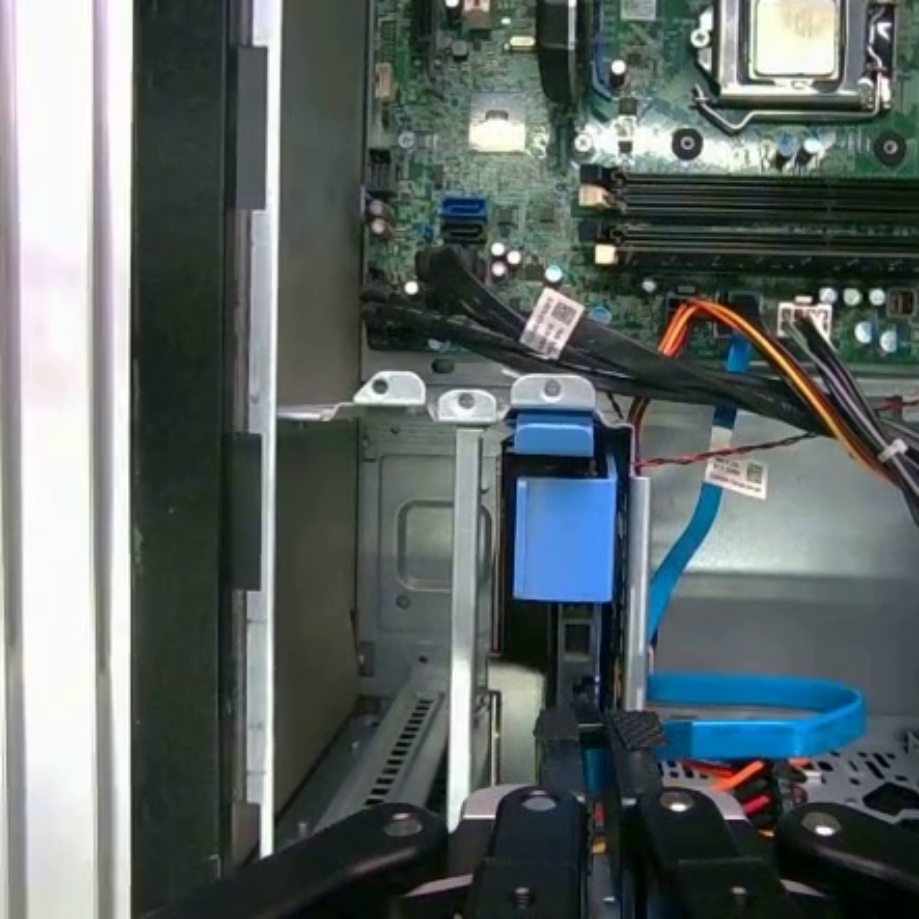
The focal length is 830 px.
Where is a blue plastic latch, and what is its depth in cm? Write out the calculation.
Position in the image: (567, 519)
Edge pixels: (563, 599), (568, 479)
Apparent size = sqrt((568 - 563)**2 + (599 - 479)**2) = 120 px
Actual size ~ 2.6 cm
Depth = focal length * actual size / apparent size = 830 * 2.6 / 120 = 18.0 cm
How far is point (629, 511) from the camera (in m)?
0.185
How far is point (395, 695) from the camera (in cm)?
32.9
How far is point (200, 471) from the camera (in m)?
0.159
